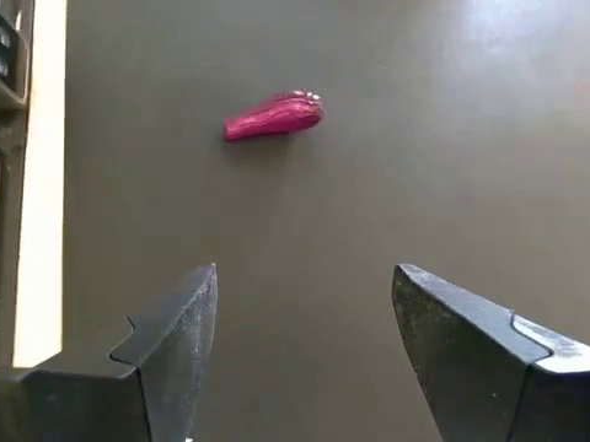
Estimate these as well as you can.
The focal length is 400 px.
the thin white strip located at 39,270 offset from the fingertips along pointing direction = 10.2 centimetres
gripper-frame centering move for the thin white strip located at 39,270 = 14.4 centimetres left and 4.7 centimetres down
